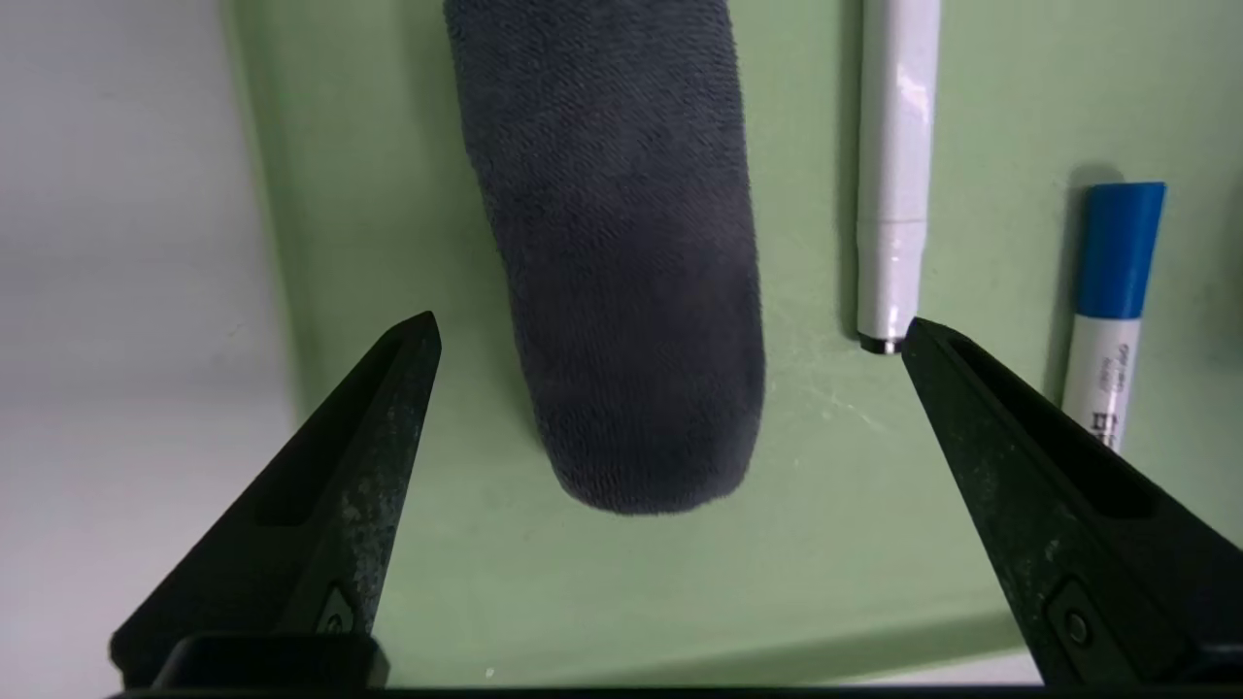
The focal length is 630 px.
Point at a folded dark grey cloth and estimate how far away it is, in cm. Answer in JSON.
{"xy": [612, 244], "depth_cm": 12.3}
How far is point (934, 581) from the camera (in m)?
0.21
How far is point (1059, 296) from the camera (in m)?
0.19
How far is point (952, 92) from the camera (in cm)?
17.2
